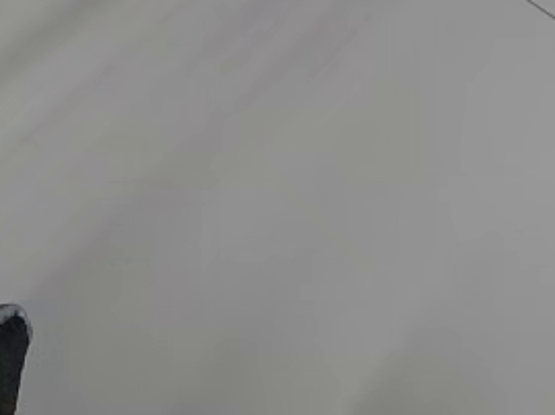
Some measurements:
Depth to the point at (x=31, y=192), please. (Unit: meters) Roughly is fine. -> About 0.20 m
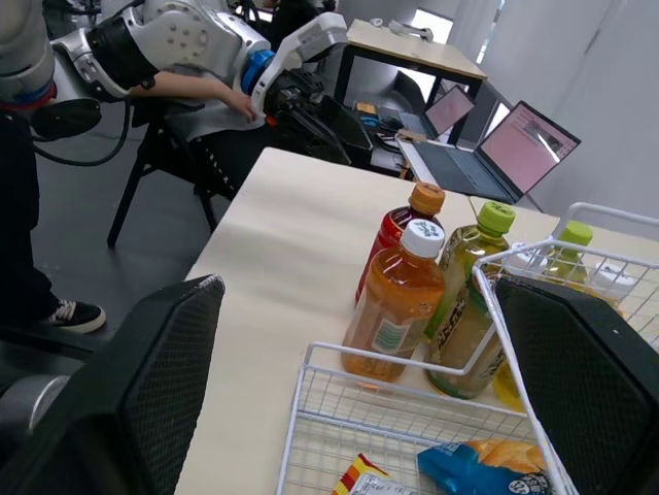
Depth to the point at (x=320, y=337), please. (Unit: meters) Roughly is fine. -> About 0.39 m
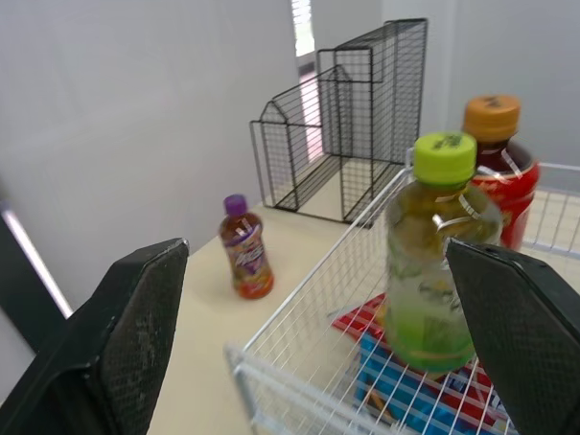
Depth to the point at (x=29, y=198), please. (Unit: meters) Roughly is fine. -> About 0.58 m
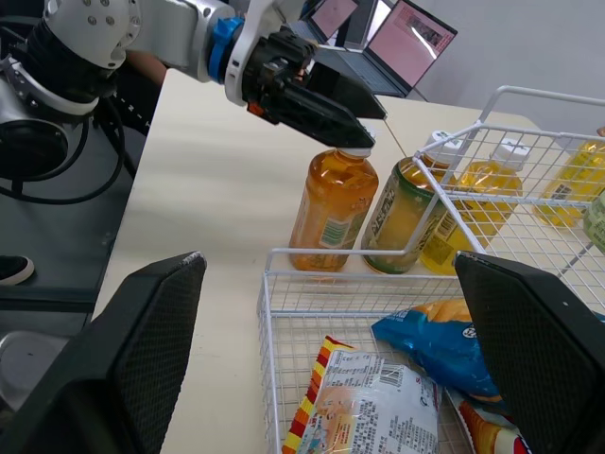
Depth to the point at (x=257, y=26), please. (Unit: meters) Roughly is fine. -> About 0.25 m
